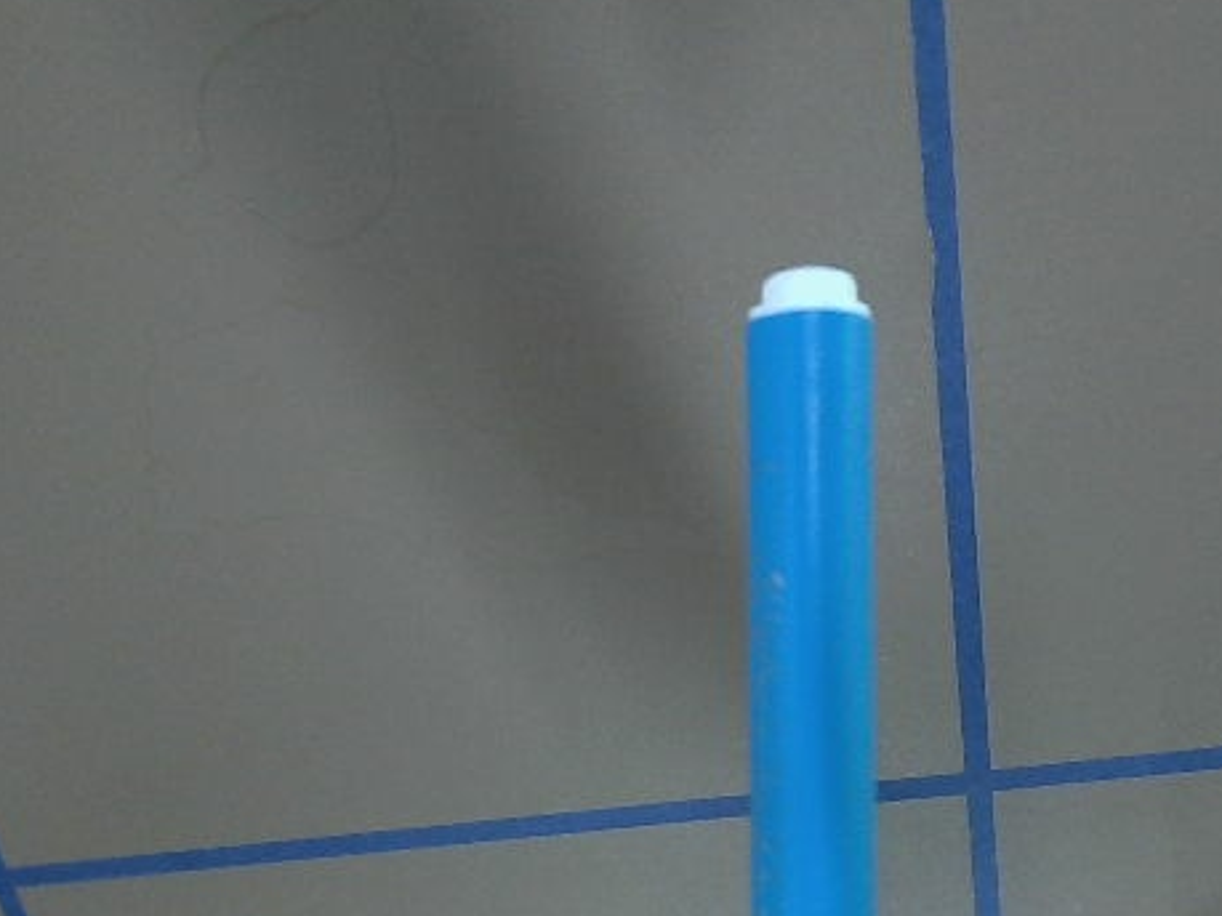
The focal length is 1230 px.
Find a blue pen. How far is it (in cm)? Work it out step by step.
Pixel: (810, 326)
Endpoints: (751, 710), (871, 709)
Size in pixels = sqrt((871 - 751)^2 + (710 - 709)^2) = 120 px
Actual size: about 1.3 cm
Depth = focal length * actual size / size in pixels = 1230 * 1.3 / 120 = 13.3 cm
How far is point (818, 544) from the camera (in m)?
0.134
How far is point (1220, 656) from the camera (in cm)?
44.7
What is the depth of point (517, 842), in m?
0.494
